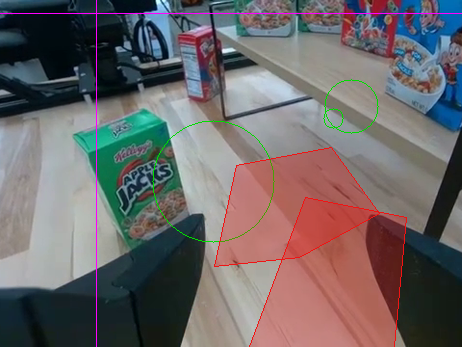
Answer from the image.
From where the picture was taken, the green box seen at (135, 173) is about 283 millimeters away.
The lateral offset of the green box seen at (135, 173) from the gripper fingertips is 124 millimeters left.
